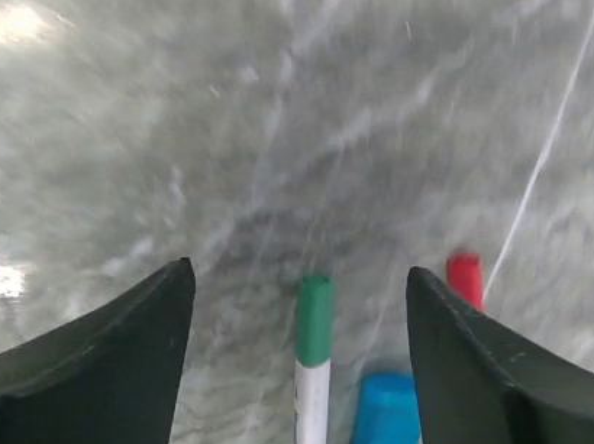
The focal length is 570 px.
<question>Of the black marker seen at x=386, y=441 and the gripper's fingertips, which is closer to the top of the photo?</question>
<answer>the gripper's fingertips</answer>
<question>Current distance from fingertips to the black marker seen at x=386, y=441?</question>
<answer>~9.7 centimeters</answer>
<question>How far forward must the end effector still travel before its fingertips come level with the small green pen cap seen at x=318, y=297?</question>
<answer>~2.1 centimeters</answer>
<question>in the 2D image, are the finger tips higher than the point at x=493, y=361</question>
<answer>yes</answer>
